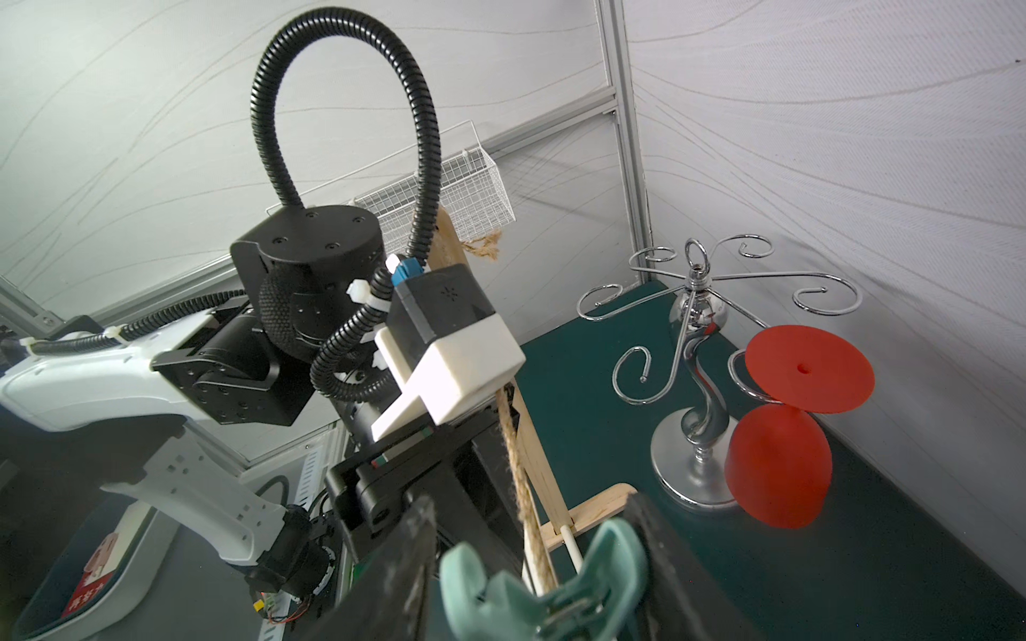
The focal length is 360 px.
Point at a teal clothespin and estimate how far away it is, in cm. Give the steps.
Pixel: (589, 606)
Opposite edges: (444, 606), (647, 573)
Size in the image = sqrt((647 - 444)^2 + (606 - 573)^2) = 206 px
Real size ≈ 4.0 cm
Distance = focal length * real size / size in the image = 360 * 4.0 / 206 = 7.0 cm
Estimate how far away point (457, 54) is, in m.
0.560
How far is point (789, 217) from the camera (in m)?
0.430
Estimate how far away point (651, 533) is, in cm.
7.4
